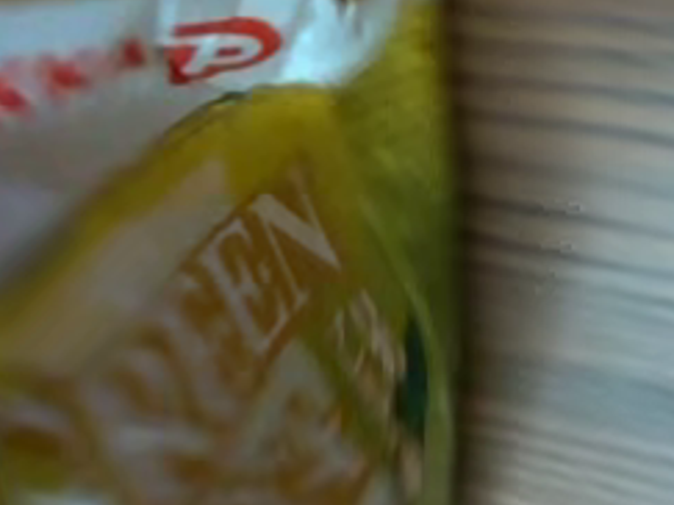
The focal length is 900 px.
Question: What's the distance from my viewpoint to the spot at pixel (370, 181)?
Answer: Around 9.6 centimetres

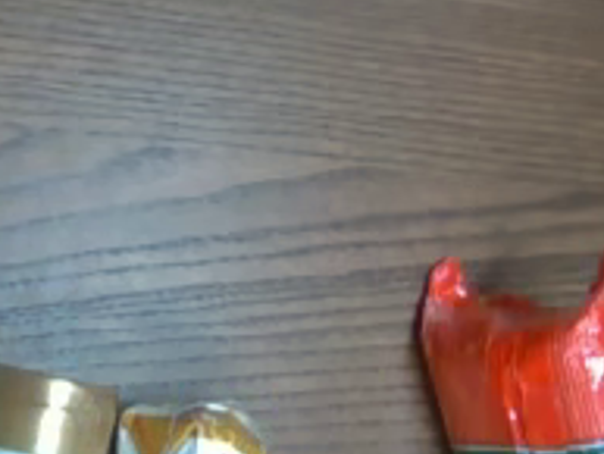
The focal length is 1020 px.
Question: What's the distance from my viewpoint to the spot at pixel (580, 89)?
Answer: Around 45.0 centimetres

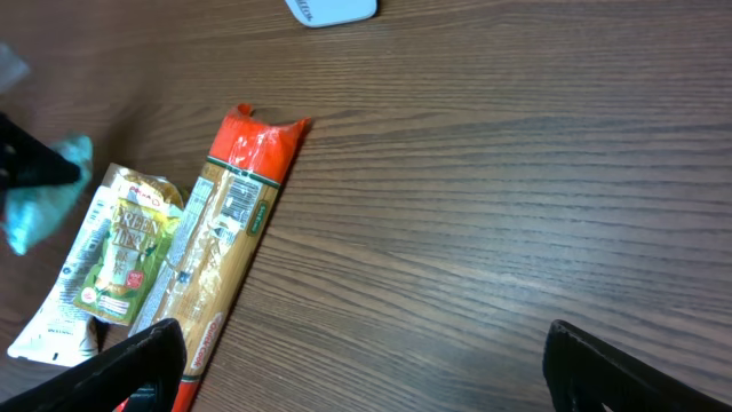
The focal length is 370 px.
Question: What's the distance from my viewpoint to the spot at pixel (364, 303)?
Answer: Around 29.0 centimetres

